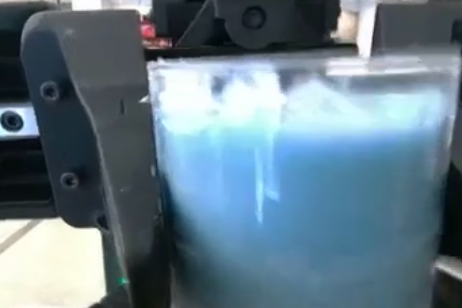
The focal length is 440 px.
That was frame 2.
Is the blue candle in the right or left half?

right

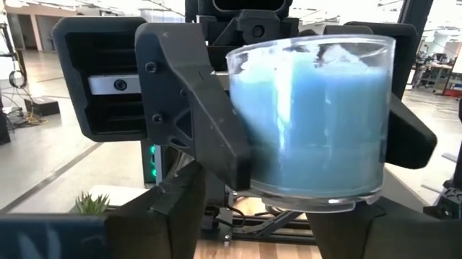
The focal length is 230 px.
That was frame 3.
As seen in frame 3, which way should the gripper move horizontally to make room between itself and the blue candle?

left

